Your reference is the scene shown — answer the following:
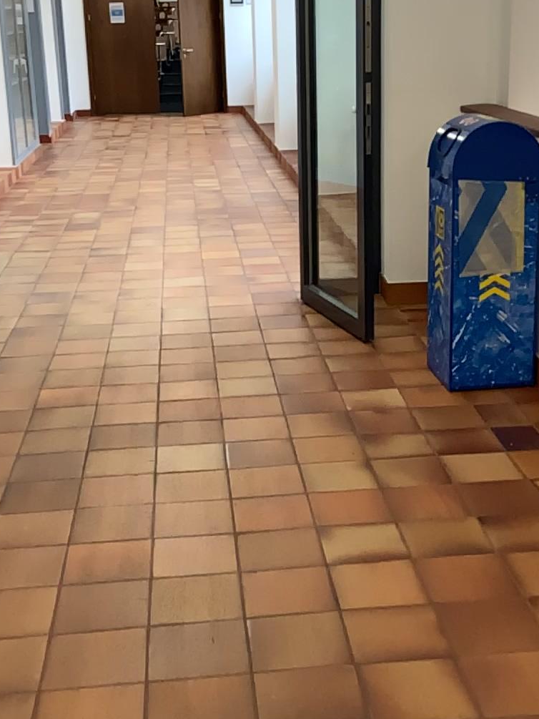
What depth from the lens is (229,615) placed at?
2972mm

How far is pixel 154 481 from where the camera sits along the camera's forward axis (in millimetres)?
3801

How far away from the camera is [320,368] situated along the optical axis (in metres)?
4.91

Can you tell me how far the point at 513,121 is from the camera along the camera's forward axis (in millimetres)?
4491

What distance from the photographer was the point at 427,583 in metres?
3.10

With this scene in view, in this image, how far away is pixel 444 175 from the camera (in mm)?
4585

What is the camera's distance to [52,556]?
3312 millimetres

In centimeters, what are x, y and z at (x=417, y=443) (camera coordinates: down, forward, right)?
(30, 409, 53)

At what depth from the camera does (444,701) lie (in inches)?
101

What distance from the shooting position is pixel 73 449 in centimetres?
408
